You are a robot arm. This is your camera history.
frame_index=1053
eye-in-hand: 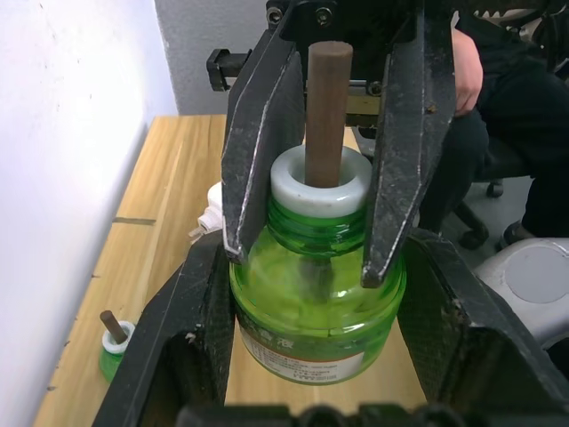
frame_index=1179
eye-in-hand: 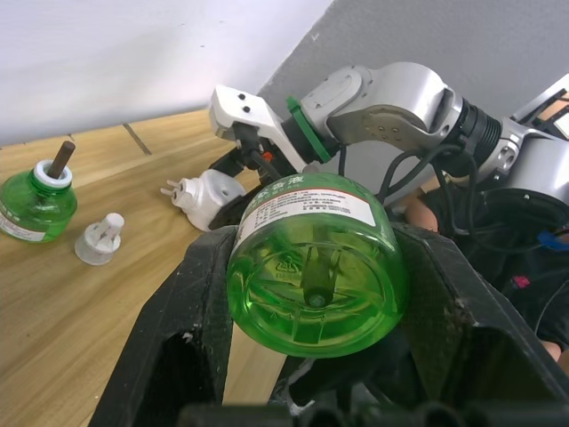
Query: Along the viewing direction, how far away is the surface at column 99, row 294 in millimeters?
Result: 249
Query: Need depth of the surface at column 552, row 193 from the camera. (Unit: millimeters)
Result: 276
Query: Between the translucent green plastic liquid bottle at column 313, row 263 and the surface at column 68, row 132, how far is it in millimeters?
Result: 352
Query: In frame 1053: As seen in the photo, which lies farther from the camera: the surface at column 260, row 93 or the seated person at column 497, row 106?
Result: seated person at column 497, row 106
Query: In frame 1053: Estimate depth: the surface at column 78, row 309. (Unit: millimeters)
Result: 316
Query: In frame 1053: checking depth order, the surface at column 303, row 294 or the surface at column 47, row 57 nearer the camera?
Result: surface at column 303, row 294
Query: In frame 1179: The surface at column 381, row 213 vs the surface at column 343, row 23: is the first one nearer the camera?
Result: Yep
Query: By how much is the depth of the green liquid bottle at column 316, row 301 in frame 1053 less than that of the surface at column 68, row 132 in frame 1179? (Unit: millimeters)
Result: 273
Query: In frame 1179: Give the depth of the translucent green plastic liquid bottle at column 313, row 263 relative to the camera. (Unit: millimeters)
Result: 79
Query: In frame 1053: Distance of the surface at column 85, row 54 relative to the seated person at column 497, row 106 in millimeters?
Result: 903
